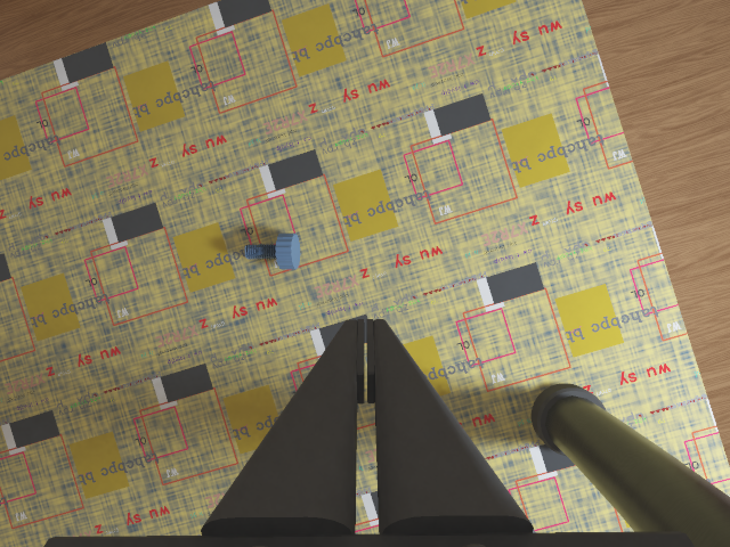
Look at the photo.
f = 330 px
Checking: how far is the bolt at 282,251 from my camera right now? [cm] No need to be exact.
Maybe 41 cm.

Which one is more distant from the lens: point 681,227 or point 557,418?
The farther one is point 681,227.

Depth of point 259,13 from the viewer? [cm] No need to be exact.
It's about 45 cm away.

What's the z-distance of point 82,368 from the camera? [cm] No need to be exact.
47 cm from the camera.

